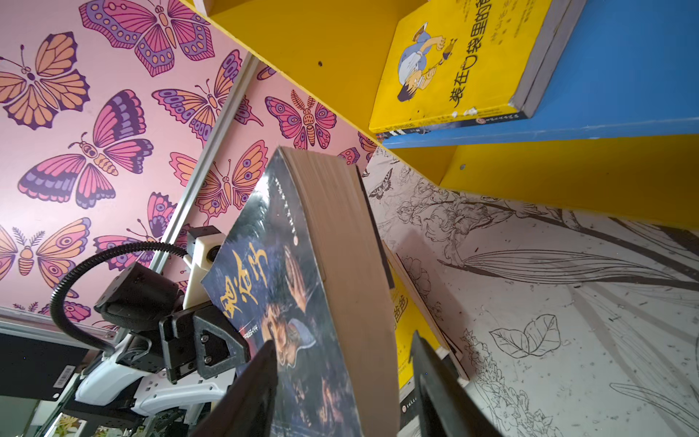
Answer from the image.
**Question:** Check: point (321, 147) nearer than 40 inches to camera? Reply YES or NO.
**Answer:** YES

**Question:** How far is point (321, 147) located from point (630, 239), in inches?
**Answer:** about 25.5 inches

**Question:** Can you tell if point (571, 73) is more than 4.1 inches away from the camera? Reply YES or NO.
**Answer:** YES

**Question:** Find the distance between point (381, 31) and the camera. In inches, please.
**Answer:** about 13.6 inches

